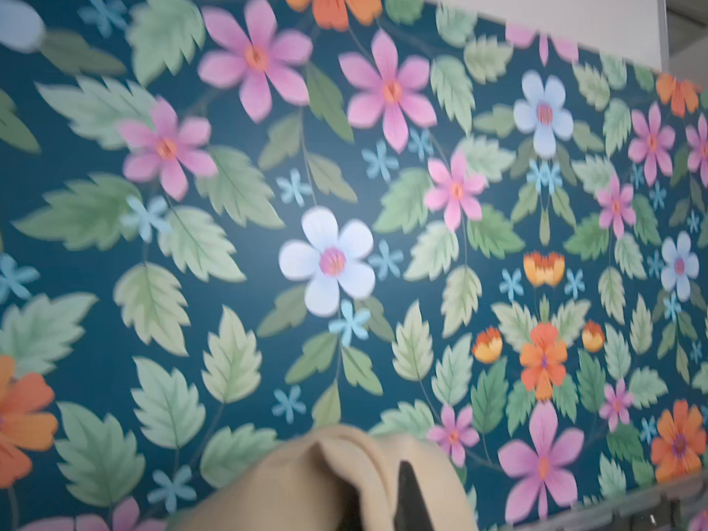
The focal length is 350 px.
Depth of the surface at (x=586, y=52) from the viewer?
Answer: 41.8 centimeters
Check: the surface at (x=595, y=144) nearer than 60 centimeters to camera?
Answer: Yes
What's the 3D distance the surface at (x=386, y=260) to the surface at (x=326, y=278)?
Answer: 6.0 centimeters
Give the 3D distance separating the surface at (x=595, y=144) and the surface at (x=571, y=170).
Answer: 5.3 centimeters
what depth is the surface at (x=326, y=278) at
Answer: 32.4 centimeters
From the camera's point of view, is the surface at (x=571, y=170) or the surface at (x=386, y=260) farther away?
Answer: The surface at (x=571, y=170)
